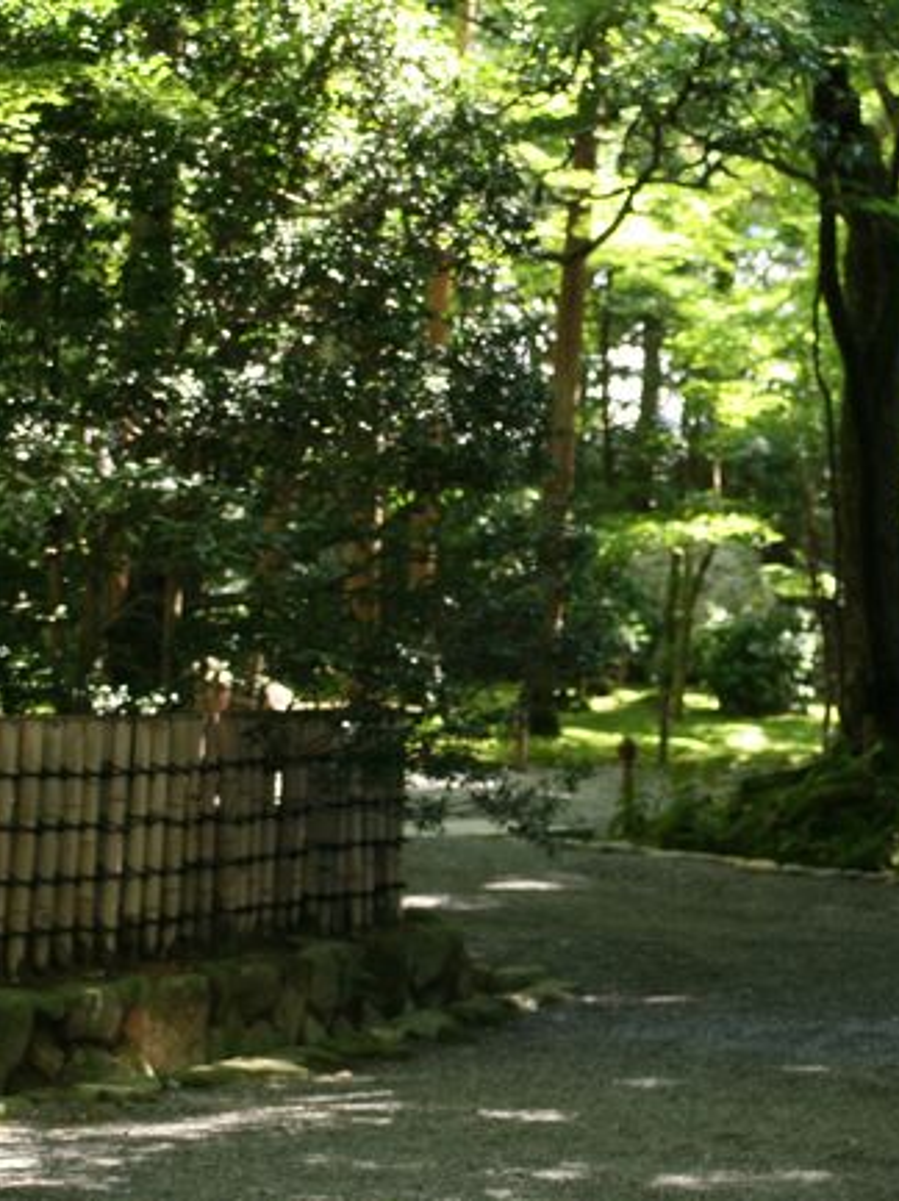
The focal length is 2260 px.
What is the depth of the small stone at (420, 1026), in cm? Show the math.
Endpoints: (391, 1027), (458, 1026)
Physical size ≈ 35.2 cm
Size in pixels = sqrt((458 - 391)^2 + (1027 - 1026)^2) = 67 px
Distance from the camera = focal length * physical size / size in pixels = 2260 * 35.2 / 67 = 1187.3 cm
